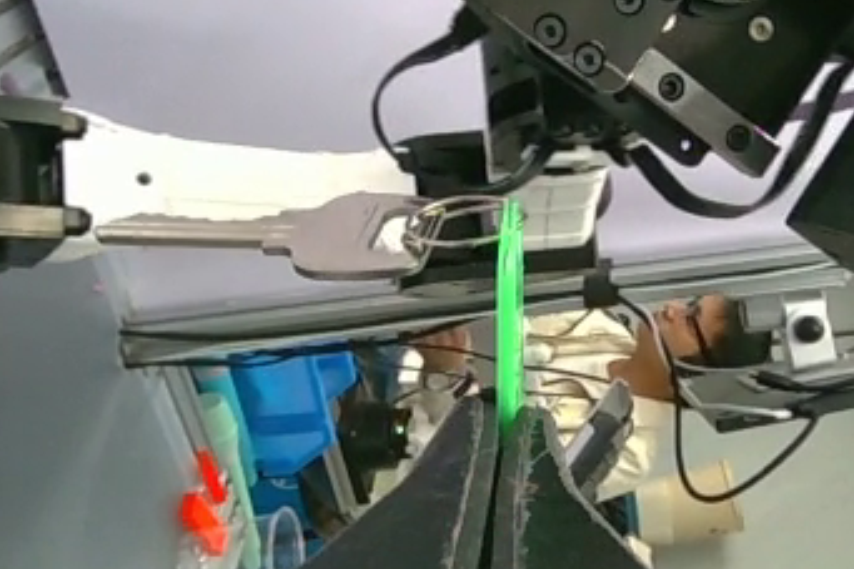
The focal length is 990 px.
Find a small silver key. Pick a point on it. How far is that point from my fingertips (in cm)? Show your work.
Where the fingertips would meet: at (504, 420), depth ≈ 14.9 cm
Small silver key: at (334, 244), depth ≈ 52.5 cm
Ahead = object depth - fingertip depth = 52.5 - 14.9 = 37.6 cm
Right of the fingertips ≈ -10.3 cm
Down from the fingertips ≈ -5.0 cm
Distance = √(ahead² + right² + down²) = √(37.6² + (-10.3)² + (-5.0)²) = 39.3 cm
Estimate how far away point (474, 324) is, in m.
0.857
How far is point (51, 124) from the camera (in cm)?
44.4
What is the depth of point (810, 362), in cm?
78.4
